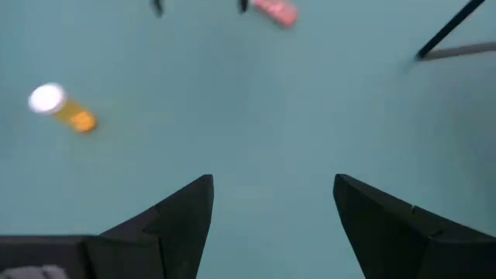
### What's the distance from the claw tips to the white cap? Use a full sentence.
From the fingertips, the distance to the white cap comes to 222 mm.

